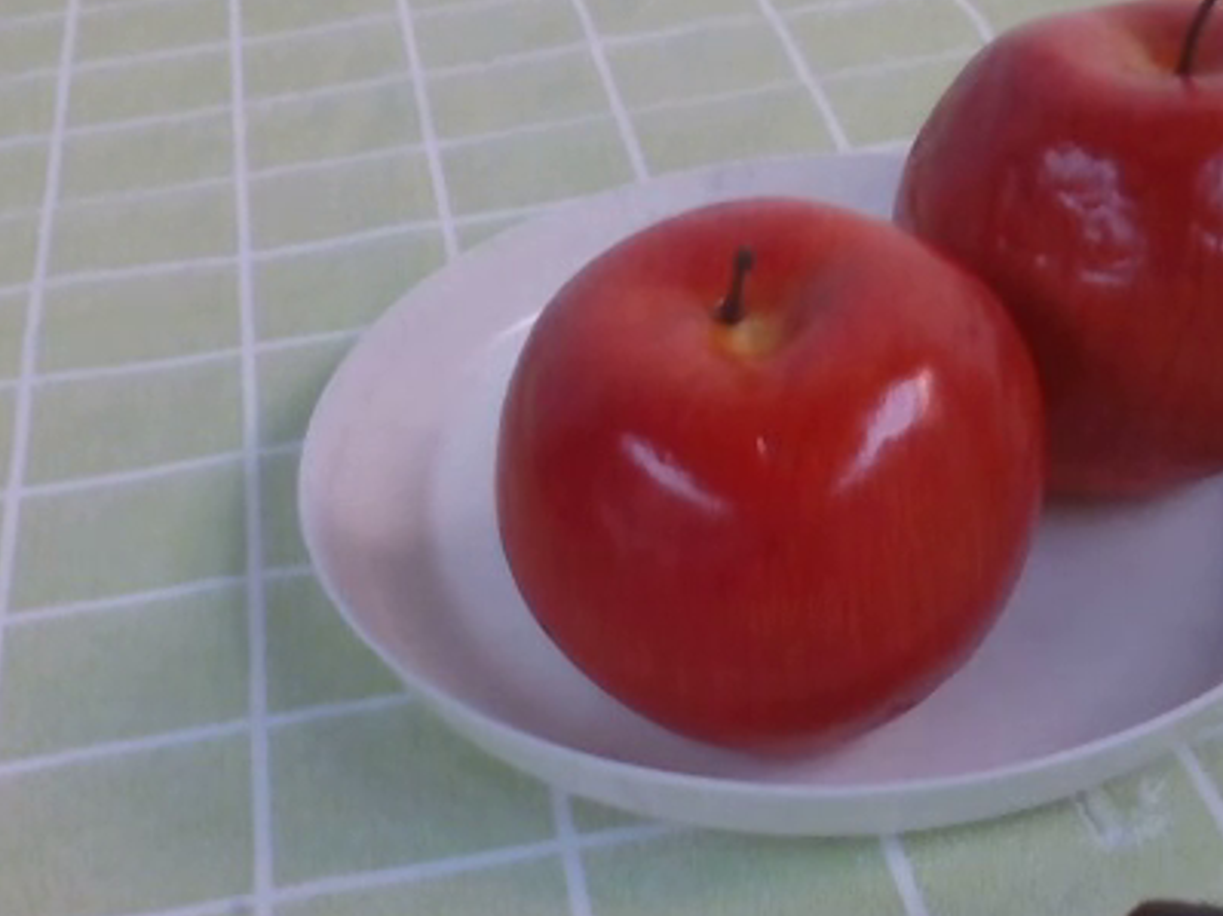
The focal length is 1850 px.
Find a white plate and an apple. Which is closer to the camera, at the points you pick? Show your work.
White plate: at (1150, 611), depth ≈ 30.9 cm
Apple: at (767, 485), depth ≈ 24.3 cm
Compare the depths: 24.3 < 30.9
Answer: apple
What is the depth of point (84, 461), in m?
0.381
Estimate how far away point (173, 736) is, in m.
0.318
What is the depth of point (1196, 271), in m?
0.282
